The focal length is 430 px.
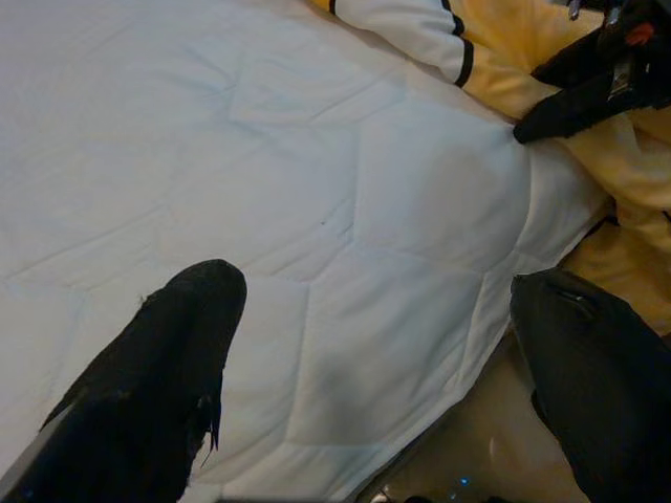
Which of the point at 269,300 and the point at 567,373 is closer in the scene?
the point at 567,373

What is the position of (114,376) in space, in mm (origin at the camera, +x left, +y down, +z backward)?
(32, 18, -61)

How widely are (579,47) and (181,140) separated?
264mm

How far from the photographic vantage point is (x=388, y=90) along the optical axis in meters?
0.289

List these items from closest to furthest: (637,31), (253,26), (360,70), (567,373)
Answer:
(567,373)
(637,31)
(360,70)
(253,26)

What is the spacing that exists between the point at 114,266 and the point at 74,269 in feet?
0.082

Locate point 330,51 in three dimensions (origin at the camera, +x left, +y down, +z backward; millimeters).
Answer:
(5, -145, -312)

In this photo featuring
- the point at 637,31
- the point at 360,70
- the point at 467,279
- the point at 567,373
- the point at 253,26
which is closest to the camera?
the point at 567,373

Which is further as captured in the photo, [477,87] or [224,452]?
[477,87]

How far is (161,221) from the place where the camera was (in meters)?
0.259

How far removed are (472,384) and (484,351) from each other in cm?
2.2

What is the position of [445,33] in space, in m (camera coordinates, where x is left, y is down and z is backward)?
(-0.070, -0.144, -0.281)

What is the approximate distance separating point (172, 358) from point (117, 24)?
1.318ft

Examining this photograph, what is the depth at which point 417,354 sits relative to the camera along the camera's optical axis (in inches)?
9.80

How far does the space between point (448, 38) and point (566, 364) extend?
259mm

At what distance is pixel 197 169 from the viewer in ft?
0.903

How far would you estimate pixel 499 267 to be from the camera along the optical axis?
0.896ft

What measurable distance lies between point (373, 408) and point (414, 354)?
38 millimetres

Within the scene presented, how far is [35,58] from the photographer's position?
0.361 meters

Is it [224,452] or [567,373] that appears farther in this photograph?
[224,452]

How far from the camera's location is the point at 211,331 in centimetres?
8.1

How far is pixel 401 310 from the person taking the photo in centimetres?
24.3

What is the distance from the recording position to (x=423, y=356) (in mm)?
251
